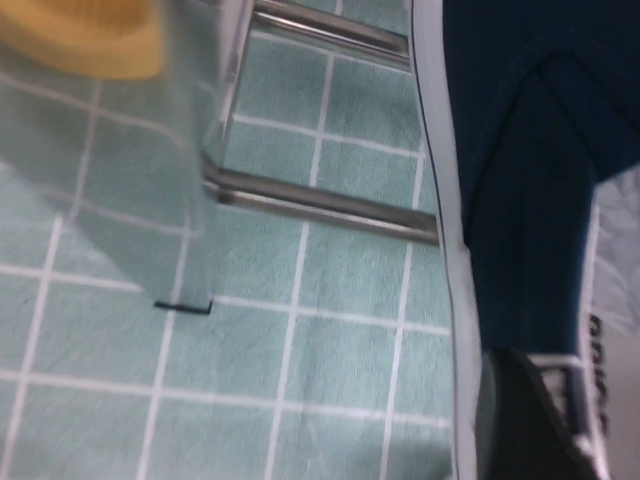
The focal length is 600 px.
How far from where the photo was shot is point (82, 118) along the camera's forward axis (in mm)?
248

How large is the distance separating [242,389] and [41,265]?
91 millimetres

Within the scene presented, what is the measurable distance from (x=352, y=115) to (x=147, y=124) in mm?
87

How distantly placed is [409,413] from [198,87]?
165mm

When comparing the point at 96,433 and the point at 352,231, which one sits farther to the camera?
the point at 352,231

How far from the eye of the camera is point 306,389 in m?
0.25

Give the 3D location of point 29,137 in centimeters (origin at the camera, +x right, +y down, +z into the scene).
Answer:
(-11.4, -4.0, 24.3)

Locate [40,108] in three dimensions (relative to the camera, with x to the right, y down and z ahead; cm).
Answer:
(-11.1, -5.2, 24.6)

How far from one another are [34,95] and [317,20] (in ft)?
0.40

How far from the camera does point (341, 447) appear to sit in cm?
24.5

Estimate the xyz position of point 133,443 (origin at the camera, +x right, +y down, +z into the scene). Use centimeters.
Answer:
(-7.1, 7.8, 23.2)

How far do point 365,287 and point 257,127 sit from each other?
0.08 m

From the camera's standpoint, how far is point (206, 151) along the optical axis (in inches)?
10.02

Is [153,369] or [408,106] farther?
[408,106]

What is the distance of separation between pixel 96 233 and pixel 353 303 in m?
0.11

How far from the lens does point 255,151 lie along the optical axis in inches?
10.18

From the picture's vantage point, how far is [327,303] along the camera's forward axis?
25.4cm

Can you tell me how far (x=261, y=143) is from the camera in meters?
0.26

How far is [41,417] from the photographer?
0.23 metres

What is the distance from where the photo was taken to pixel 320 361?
9.80 inches
